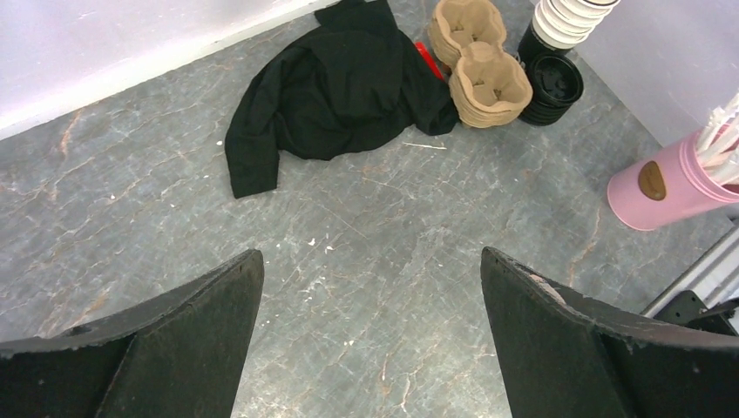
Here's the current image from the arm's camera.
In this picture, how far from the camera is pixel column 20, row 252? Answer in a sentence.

It's roughly 474 mm from the lens.

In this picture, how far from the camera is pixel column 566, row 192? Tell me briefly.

Looks like 603 mm.

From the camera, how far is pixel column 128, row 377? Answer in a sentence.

Pixel column 128, row 377 sits about 68 mm away.

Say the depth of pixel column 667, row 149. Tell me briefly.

Maybe 514 mm.

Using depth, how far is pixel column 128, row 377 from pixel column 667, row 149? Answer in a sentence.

My estimate is 643 mm.

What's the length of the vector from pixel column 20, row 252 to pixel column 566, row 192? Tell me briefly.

About 772 mm.

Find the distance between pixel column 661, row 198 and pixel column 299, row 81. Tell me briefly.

About 534 mm apart.

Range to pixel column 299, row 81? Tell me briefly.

Looks like 535 mm.

